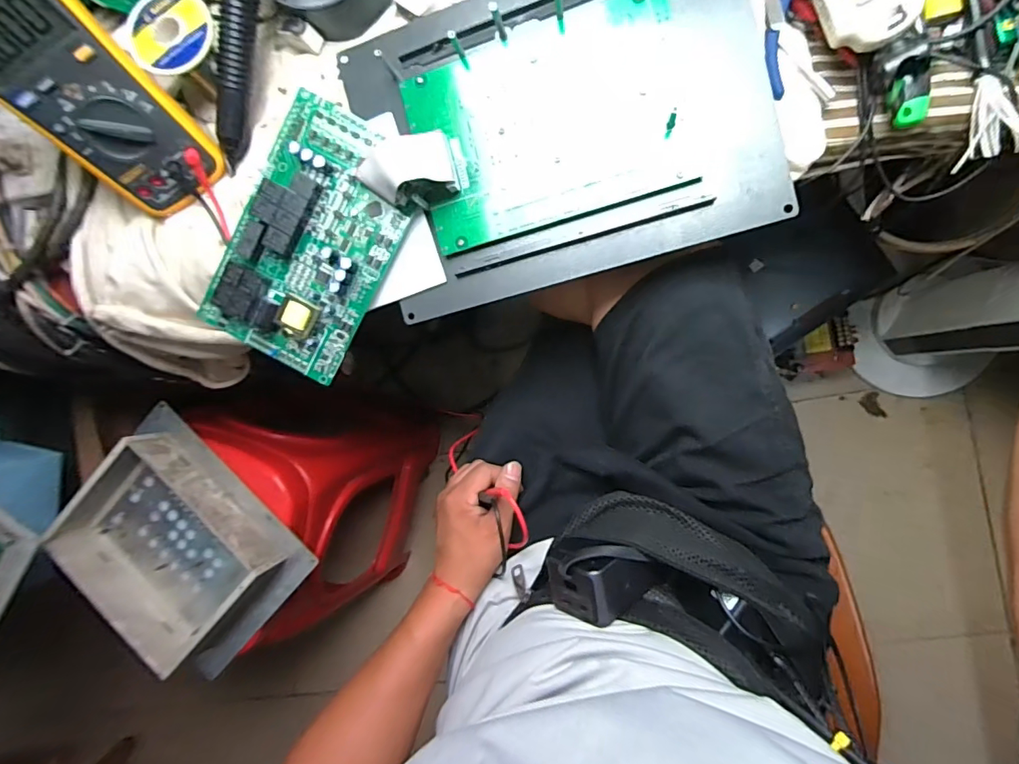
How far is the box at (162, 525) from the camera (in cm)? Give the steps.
Endpoints: (93, 472), (254, 633)
Physical size ≈ 29.8 cm
Size in pixels = sqrt((254 - 93)^2 + (633 - 472)^2) = 228 px
Focal length ≈ 490 px
Depth = focal length * physical size / size in pixels = 490 * 29.8 / 228 = 64.0 cm
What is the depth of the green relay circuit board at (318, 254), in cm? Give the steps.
Endpoints: (367, 121), (252, 349)
Physical size ≈ 20.1 cm
Size in pixels = sqrt((367 - 252)^2 + (349 - 121)^2) = 255 px
Depth = focal length * physical size / size in pixels = 490 * 20.1 / 255 = 38.6 cm
